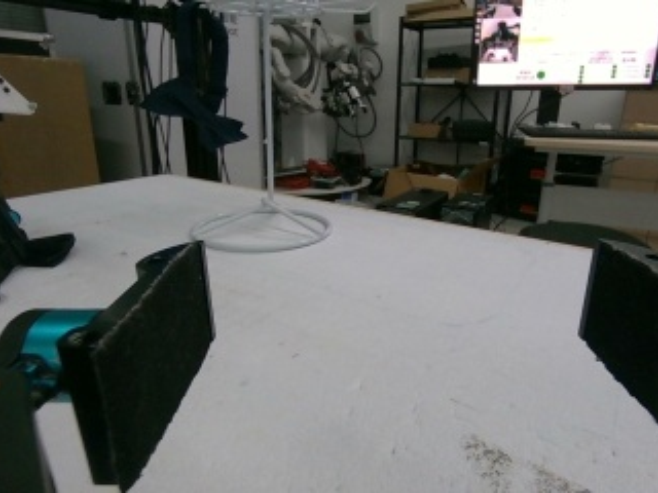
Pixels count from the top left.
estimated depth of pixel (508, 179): 9.0 feet
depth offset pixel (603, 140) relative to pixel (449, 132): -5.4 feet
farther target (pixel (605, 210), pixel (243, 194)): pixel (605, 210)
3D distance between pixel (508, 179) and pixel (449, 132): 1.7 feet
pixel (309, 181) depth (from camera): 9.9 feet
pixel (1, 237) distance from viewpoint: 1.2 feet
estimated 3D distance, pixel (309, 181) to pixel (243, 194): 8.0 feet
